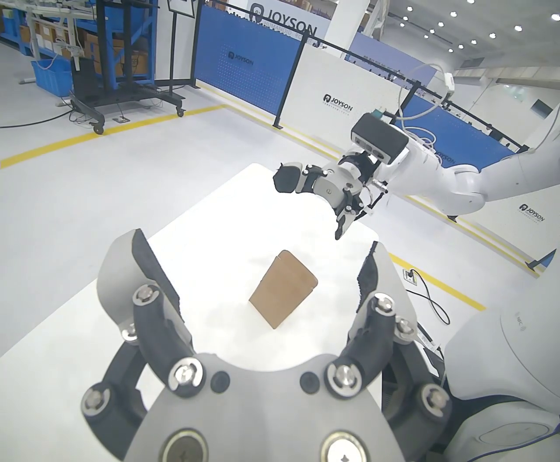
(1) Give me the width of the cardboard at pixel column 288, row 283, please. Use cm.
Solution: 7.9 centimeters
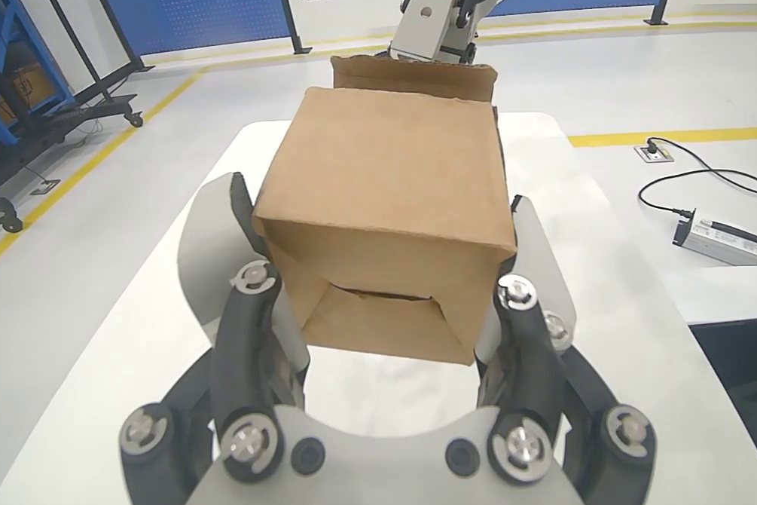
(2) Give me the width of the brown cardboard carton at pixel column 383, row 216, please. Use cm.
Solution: 7.5 centimeters
